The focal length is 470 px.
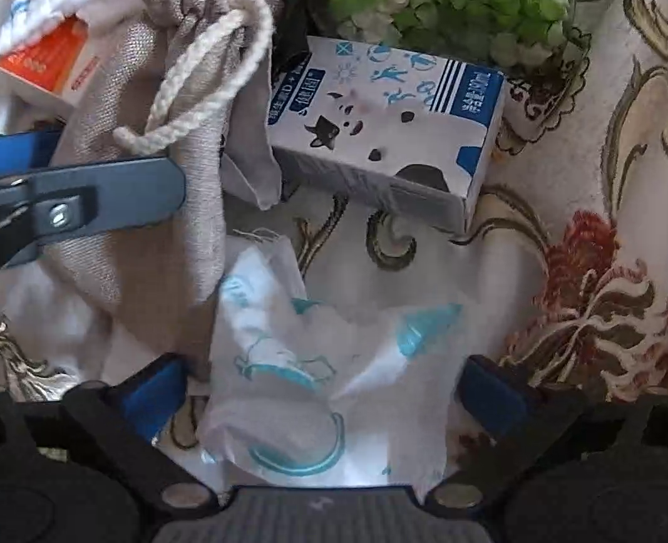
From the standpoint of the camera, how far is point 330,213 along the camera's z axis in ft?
0.590

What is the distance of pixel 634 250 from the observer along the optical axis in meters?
0.144

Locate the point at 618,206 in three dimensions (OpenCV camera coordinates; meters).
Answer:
(0.095, -0.020, 0.133)

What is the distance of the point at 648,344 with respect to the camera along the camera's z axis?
0.446 feet

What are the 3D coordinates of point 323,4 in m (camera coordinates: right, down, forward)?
(-0.003, -0.100, 0.154)

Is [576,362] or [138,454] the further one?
[576,362]

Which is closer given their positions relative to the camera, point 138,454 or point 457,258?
point 138,454

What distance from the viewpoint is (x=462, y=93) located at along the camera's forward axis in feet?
0.474

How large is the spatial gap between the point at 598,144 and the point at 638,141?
21mm

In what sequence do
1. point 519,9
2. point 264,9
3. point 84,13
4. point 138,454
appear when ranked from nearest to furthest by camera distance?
point 138,454
point 264,9
point 519,9
point 84,13

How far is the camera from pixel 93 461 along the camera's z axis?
0.216ft

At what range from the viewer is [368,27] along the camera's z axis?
165mm

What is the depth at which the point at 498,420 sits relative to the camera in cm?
10.1

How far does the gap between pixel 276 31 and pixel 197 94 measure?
40 millimetres

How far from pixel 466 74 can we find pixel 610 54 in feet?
0.186

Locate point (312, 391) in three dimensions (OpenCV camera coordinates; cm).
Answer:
(-0.5, 3.0, 11.3)

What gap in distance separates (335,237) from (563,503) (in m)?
0.136

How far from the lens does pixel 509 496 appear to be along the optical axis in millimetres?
59

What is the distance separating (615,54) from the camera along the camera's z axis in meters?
0.132

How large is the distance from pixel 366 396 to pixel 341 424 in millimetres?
10

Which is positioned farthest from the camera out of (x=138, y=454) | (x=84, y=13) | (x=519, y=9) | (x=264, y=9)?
(x=84, y=13)

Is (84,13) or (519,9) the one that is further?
(84,13)

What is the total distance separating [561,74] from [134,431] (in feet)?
0.636
